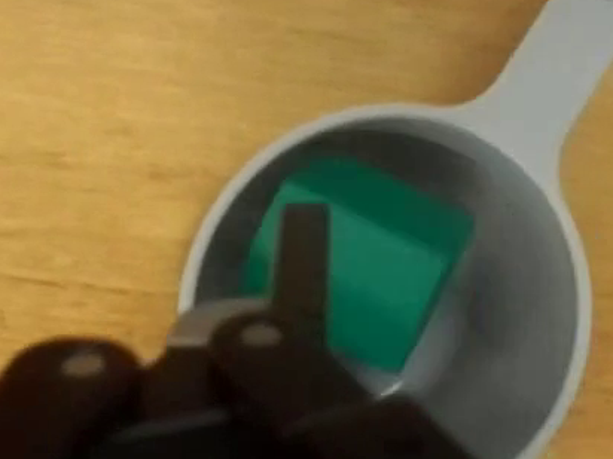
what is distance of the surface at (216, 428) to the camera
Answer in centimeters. It's roughly 12 cm from the lens.
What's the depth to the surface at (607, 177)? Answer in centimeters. Roughly 29 cm from the viewpoint.
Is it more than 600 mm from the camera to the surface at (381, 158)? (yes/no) No
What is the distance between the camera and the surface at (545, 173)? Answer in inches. Its depth is about 9 in.
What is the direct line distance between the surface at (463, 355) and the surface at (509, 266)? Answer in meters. Just about 0.03 m.
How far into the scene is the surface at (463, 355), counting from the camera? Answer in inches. That's 11 in.
